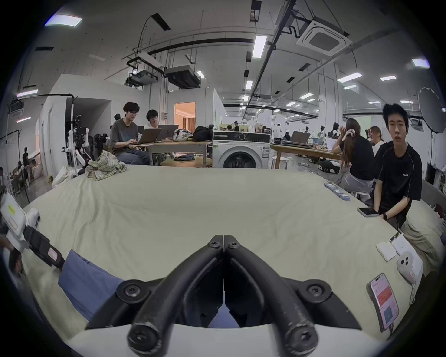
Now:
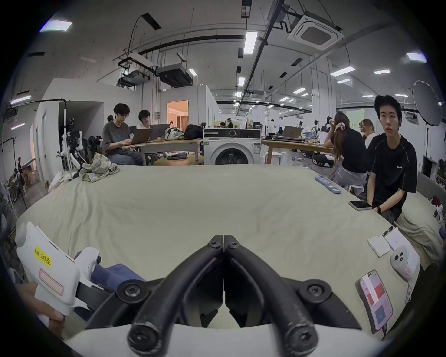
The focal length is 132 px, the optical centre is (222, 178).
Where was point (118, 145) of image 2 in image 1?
[125, 144]
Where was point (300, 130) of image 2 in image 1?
[308, 135]
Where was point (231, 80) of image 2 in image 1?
[239, 83]
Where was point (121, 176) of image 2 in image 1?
[128, 175]
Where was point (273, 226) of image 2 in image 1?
[287, 231]
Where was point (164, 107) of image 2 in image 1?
[171, 109]
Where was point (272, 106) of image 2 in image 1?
[278, 110]
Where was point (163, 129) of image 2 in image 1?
[171, 129]
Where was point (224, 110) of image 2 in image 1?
[230, 114]
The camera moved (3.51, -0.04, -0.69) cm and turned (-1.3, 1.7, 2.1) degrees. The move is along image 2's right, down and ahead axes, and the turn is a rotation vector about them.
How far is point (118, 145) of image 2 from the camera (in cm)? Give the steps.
Same point in image 1: (125, 144)
Lens distortion: too large to triangulate
Depth ≈ 126.1 cm
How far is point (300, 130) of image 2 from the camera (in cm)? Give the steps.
Same point in image 1: (308, 135)
Lens distortion: too large to triangulate
Depth ≈ 150.9 cm
